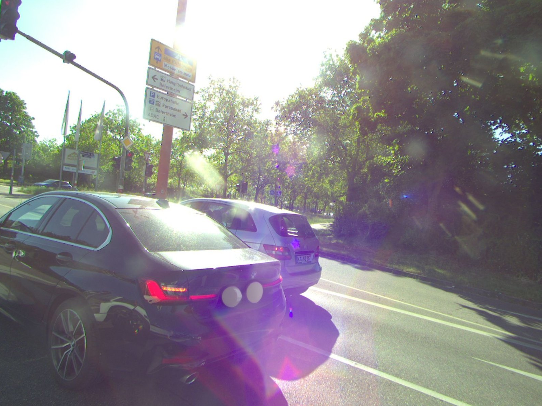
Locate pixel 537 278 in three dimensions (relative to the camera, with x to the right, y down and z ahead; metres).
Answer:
(8.50, 2.33, 10.38)

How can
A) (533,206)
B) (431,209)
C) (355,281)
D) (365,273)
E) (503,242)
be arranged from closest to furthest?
(355,281), (365,273), (503,242), (431,209), (533,206)

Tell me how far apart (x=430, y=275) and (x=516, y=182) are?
8341 millimetres

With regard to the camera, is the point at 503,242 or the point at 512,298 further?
the point at 503,242

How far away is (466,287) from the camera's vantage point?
31.2 feet

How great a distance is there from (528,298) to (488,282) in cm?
171

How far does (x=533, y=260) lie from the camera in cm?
1041

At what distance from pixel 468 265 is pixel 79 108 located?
39300 mm

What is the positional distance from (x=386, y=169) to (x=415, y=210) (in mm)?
4729

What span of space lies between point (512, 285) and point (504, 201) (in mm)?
5257

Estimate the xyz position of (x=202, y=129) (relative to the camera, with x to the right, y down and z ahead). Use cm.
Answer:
(-698, -725, 3480)

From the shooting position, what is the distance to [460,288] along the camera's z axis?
9566mm

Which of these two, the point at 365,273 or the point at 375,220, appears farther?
the point at 375,220

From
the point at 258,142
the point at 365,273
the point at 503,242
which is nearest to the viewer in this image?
the point at 365,273

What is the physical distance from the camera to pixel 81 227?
2.80 m

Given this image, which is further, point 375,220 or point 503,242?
point 375,220

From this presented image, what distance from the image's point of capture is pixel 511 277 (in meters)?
10.7

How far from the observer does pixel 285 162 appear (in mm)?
31478

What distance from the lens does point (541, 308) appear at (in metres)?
8.16

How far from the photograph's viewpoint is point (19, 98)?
186 ft

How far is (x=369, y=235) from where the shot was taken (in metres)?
15.5

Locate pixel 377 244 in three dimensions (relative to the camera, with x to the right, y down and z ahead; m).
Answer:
(4.87, 1.81, 15.09)

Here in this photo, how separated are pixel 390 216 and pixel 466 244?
3633 mm
